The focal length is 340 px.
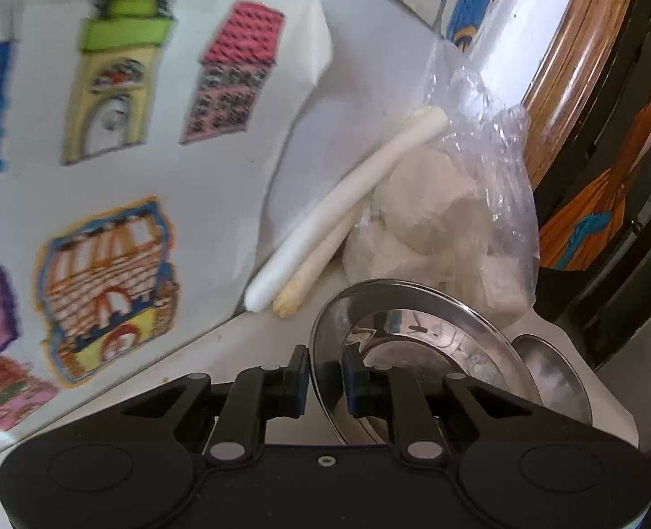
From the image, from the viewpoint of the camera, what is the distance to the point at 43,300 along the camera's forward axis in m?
0.104

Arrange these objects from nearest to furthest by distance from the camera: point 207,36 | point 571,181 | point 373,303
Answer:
point 207,36 → point 373,303 → point 571,181

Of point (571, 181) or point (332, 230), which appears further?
point (571, 181)

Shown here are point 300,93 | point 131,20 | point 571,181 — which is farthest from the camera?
point 571,181

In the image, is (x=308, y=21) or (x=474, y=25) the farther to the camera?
(x=474, y=25)

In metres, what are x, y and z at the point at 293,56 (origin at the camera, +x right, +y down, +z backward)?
(-0.015, -0.096, -0.133)

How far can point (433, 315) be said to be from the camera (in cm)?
21.9

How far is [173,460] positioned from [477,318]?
210 mm

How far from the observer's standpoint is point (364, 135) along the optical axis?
245 millimetres

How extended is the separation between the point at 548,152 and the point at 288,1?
406 millimetres

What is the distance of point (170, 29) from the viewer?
0.084 metres

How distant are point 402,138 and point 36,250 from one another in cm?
26.5

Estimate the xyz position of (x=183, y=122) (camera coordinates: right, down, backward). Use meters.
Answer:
(-0.057, -0.058, -0.119)

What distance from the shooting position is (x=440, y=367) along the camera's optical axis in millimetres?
200

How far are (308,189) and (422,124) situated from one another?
0.123 metres

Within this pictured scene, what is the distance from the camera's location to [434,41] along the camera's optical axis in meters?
0.225

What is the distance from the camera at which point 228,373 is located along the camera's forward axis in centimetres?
21.1

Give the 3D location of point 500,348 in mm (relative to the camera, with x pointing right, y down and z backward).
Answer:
(119, 57, -202)

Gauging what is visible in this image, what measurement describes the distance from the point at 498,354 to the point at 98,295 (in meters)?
0.238

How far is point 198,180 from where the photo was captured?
0.147 metres

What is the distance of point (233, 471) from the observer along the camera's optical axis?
52 millimetres

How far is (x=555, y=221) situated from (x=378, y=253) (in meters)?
0.665

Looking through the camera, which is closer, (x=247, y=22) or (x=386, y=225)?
(x=247, y=22)
